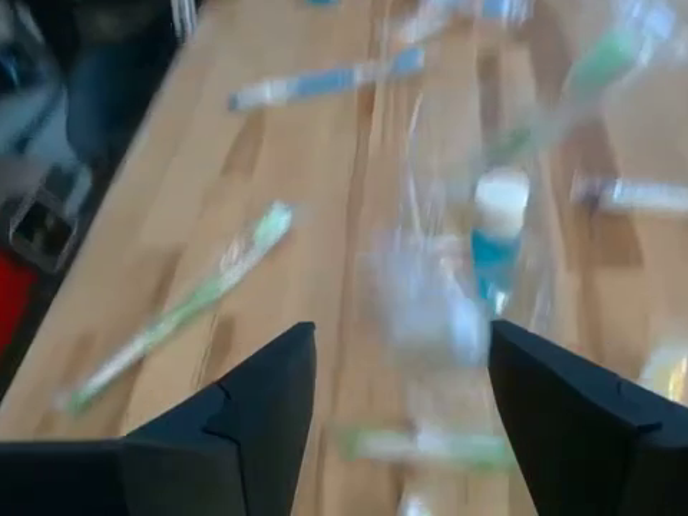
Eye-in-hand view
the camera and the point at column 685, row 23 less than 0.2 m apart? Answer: no
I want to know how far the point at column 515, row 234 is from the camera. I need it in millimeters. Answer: 195 mm or so.
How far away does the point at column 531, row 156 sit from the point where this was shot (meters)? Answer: Its depth is about 0.328 m.
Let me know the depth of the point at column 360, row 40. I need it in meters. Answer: I'd say 0.457 m.
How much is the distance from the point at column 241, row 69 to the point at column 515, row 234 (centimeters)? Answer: Around 37.8 cm, point to point.
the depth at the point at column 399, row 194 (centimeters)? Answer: Its depth is about 33.5 cm.
